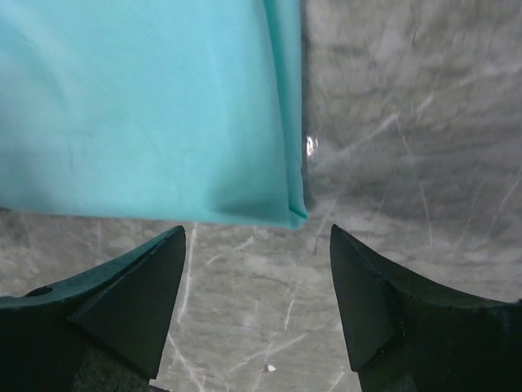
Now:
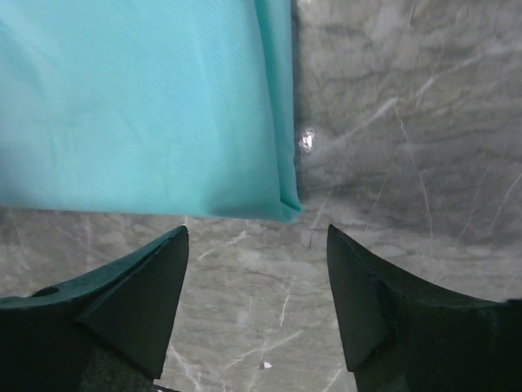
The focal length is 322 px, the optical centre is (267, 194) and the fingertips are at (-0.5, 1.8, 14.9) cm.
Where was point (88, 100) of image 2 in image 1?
[108, 112]
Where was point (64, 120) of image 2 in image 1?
[83, 130]
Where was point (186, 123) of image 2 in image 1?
[201, 135]
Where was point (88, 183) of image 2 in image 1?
[104, 190]
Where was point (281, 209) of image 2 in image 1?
[288, 216]
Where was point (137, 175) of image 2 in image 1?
[153, 183]
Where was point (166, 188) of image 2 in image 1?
[180, 195]
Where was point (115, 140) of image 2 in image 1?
[132, 149]
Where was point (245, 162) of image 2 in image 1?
[255, 172]
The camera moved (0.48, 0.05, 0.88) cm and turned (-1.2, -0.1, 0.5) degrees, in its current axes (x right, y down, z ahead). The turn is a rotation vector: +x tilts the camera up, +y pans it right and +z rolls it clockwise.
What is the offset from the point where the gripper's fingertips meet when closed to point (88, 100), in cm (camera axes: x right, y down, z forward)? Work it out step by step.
Same point in image 1: (108, 112)
Lens distortion: small
Corrected for the turn = (108, 112) rotated by (1.2, 0.1, -0.5) degrees = (107, 106)
Shift in x = 107 - 88 = 19 px
Pixels from centre = 107 - 267 = -160 px
Depth = (focal length * move right - pixels from centre * move ahead) / shift = (322 * 0.48 - (-160) * 0.88) / 19 = (154.56 - (-140.8)) / 19 = 295.36 / 19 = 15.5 cm
Right of the camera = (x - centre x) * depth / focal length = (88 - 267) * 15.5 / 322 = -8.6 cm
Down from the camera = (y - centre y) * depth / focal length = (100 - 194) * 15.5 / 322 = -4.5 cm
From the fingertips = (right, down, depth) - fingertips = (-8.6, -4.5, 15.5) - (-0.5, 1.8, 14.9) = (-8.1, -6.3, 0.6) cm
Between the fingers? no
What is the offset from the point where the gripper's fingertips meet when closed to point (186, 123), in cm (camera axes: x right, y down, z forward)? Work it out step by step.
Same point in image 1: (201, 135)
Lens distortion: small
Corrected for the turn = (201, 135) rotated by (1.2, 0.1, -0.5) degrees = (201, 129)
Shift in x = 201 - 186 = 15 px
Pixels from centre = 201 - 267 = -66 px
Depth = (focal length * move right - pixels from centre * move ahead) / shift = (322 * 0.48 - (-66) * 0.88) / 15 = (154.56 - (-58.08)) / 15 = 212.64 / 15 = 14.2 cm
Right of the camera = (x - centre x) * depth / focal length = (186 - 267) * 14.2 / 322 = -3.6 cm
Down from the camera = (y - centre y) * depth / focal length = (123 - 194) * 14.2 / 322 = -3.1 cm
From the fingertips = (right, down, depth) - fingertips = (-3.6, -3.1, 14.2) - (-0.5, 1.8, 14.9) = (-3.1, -4.9, -0.7) cm
Between the fingers? no
